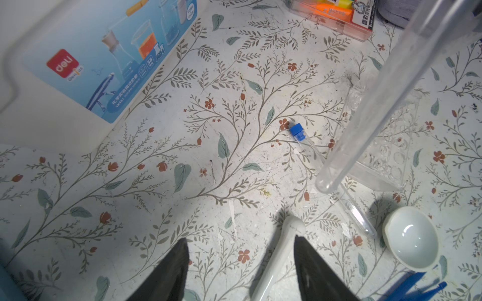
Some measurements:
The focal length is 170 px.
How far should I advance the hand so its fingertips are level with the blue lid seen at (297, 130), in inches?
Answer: 5.9 in.
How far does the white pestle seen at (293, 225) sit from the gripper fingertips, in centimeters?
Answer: 11.2 cm.
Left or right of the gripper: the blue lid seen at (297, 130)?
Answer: Right.
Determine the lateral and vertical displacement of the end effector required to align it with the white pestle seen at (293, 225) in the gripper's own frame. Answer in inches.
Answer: Right 2.3 in, down 2.5 in.
